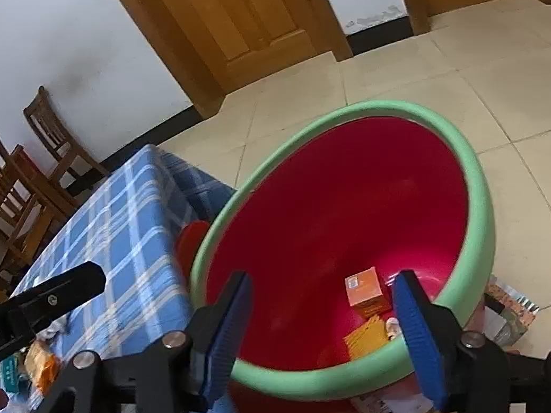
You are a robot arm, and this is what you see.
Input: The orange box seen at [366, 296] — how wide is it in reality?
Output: roughly 43 mm
